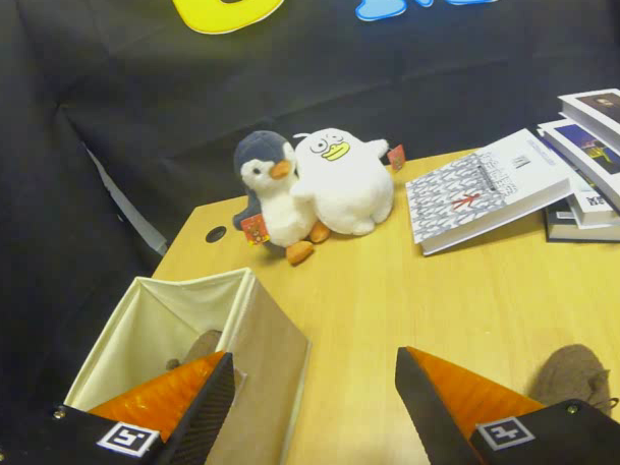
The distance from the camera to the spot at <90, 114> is 78.8 cm.
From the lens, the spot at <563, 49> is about 49.8 cm away.
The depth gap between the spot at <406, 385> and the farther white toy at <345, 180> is 37.2 cm.
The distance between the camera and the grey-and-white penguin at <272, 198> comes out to 52.4 cm.
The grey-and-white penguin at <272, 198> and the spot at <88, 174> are 71.3 cm apart.
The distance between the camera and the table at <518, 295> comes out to 34.9 cm.
